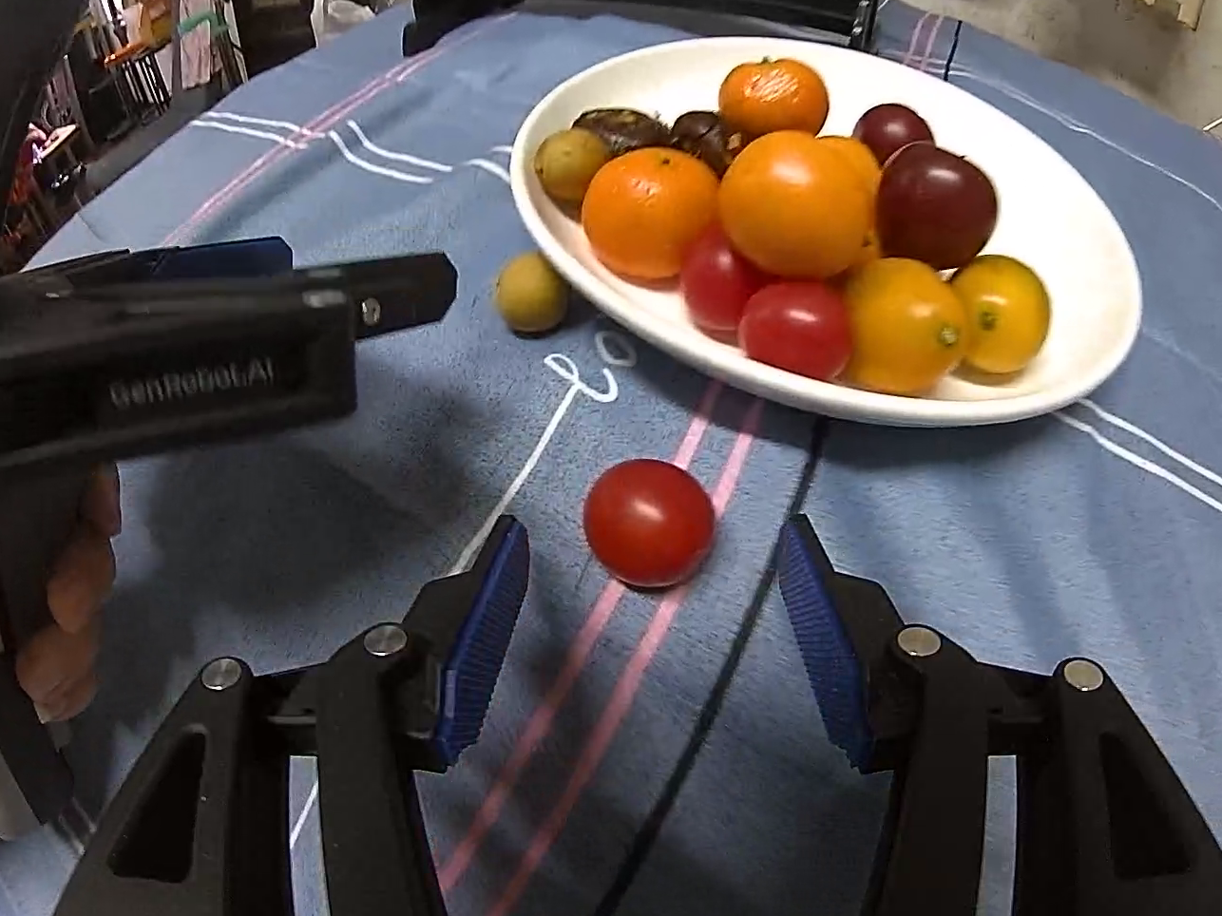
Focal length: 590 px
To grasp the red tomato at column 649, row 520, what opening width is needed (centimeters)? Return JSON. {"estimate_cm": 3.0}
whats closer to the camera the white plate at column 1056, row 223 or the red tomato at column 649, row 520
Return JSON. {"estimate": "red tomato"}
